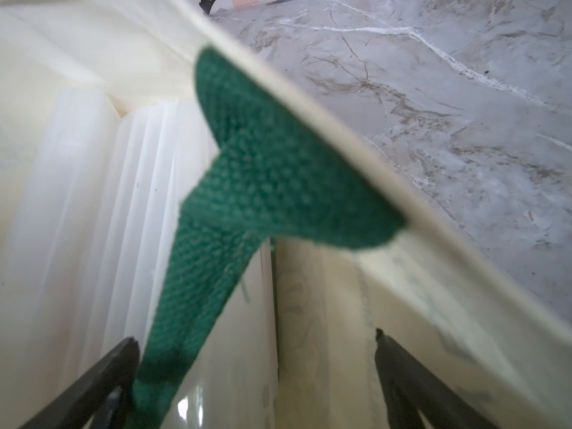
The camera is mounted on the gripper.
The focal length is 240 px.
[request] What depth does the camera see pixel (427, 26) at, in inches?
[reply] approximately 13.7in
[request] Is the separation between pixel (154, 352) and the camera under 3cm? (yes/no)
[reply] no
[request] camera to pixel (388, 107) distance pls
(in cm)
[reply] approximately 31.5cm
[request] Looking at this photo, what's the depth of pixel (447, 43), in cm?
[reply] approximately 33.0cm
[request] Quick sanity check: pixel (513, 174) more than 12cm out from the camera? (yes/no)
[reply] yes
